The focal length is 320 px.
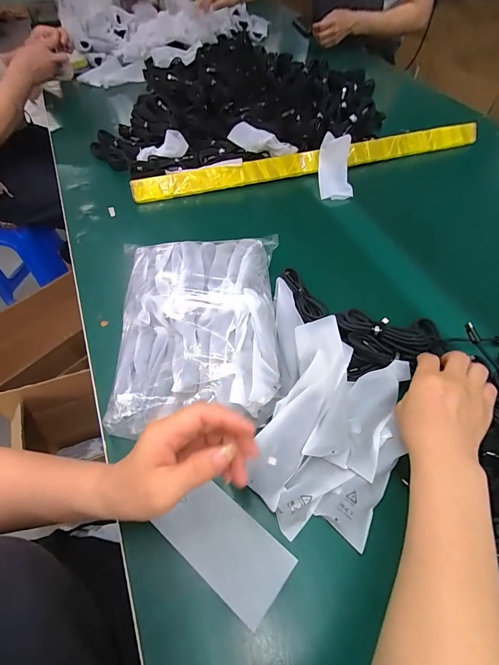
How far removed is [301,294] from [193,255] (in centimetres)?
16.1

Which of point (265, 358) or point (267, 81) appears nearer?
point (265, 358)

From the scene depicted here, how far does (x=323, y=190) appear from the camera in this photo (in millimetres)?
648

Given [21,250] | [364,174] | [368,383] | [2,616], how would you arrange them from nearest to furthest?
[2,616], [368,383], [364,174], [21,250]

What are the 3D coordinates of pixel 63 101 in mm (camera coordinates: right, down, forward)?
(-493, -604, 864)

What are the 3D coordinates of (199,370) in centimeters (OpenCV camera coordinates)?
(-5.2, 4.1, 33.1)

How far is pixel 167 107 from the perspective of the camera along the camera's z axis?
0.746 meters

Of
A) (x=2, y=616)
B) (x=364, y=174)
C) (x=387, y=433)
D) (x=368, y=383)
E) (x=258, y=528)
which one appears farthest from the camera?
(x=364, y=174)

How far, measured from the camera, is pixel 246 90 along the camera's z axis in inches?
31.00

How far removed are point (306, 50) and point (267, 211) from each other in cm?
94.6

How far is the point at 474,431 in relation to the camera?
281mm

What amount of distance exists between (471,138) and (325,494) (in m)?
0.837

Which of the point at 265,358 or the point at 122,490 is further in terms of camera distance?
the point at 265,358

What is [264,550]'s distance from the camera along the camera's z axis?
0.300 meters

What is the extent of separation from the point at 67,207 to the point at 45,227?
53.5cm

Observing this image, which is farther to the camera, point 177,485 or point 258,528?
point 258,528

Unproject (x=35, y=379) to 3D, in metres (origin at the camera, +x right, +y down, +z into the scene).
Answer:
(-0.569, 0.128, 0.823)

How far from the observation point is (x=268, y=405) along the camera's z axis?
356 mm

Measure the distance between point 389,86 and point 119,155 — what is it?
989 mm

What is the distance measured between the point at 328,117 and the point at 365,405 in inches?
25.71

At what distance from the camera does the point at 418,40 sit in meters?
1.376

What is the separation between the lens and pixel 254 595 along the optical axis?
0.278 m

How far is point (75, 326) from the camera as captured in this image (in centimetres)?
104.1
